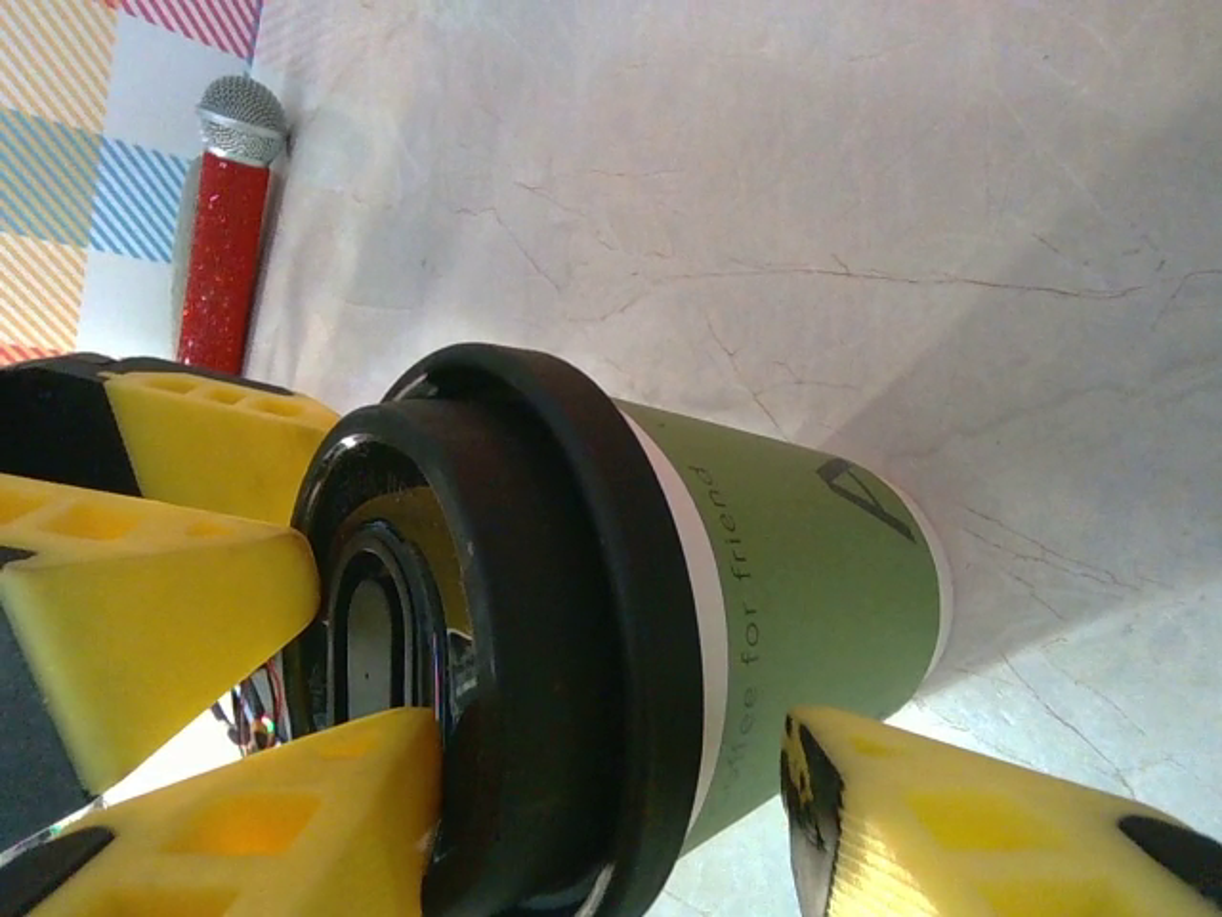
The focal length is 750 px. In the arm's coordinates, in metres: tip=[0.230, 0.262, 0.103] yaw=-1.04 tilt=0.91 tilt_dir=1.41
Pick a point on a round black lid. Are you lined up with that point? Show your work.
Round black lid: pixel (556, 633)
Spot straight below the gripper: (614, 744)
Error right in the picture ≈ 0.005 m, ignoring height (the point only appears left of the landing spot because of the viewpoint)
Error up in the picture ≈ 0.016 m
Picture right, in the arm's axes = (cos(yaw), sin(yaw)) = (cos(-1.04), sin(-1.04)) = (0.506, -0.862)
Picture up, in the arm's axes = (-sin(yaw), cos(yaw)) = (0.862, 0.506)
Move = error right * picture right + error up * picture up = 0.005 * (0.506, -0.862) + 0.016 * (0.862, 0.506) = (0.016, 0.004) m
New position = tip + move = (0.230, 0.262) + (0.016, 0.004) = (0.246, 0.266) m
Length of the move = sqrt(0.016^2 + 0.004^2) = 0.016 m
Lined up (within 0.02 m)? 0.016 < 0.02, so yes
